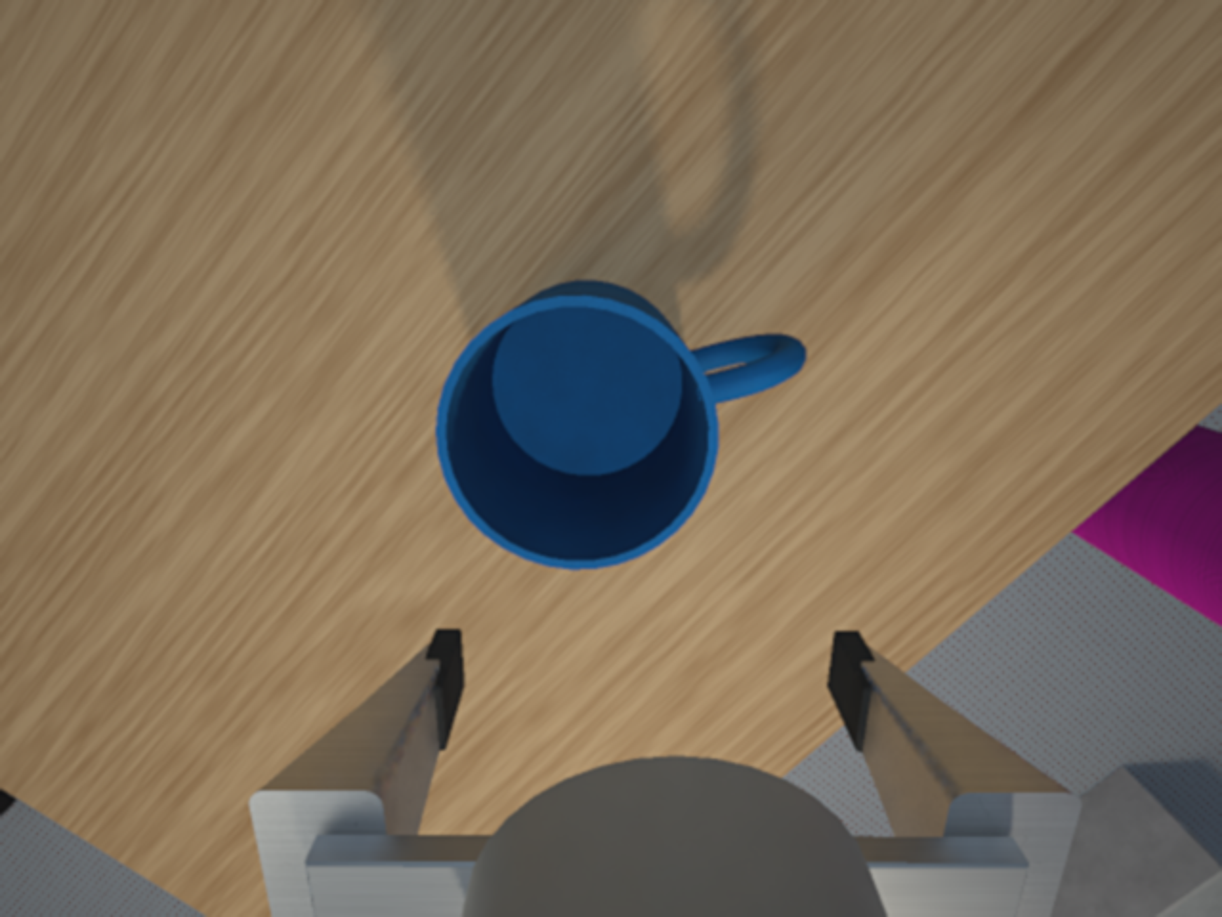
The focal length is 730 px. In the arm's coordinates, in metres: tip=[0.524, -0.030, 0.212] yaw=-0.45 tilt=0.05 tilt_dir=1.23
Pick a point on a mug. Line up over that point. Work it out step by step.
Mug: pixel (590, 423)
Going straight down, the gripper lands at: (631, 472)
Gap right in the image ≈ -0.018 m
Gap up in the image ≈ 0.023 m
Image right, in the arm's axes = (cos(yaw), sin(yaw)) = (cos(-0.45), sin(-0.45)) = (0.900, -0.435)
Image up, in the arm's axes = (-sin(yaw), cos(yaw)) = (0.435, 0.900)
Move = gap right × image right + gap up × image up = -0.018 × (0.900, -0.435) + 0.023 × (0.435, 0.900) = (-0.006, 0.029) m
New position = tip + move = (0.524, -0.030) + (-0.006, 0.029) = (0.518, -0.001) m
Length of the move = √((-0.006)² + 0.029²) = 0.030 m
Lined up to begin with (within 0.02 m)? 0.030 ≥ 0.02, so no
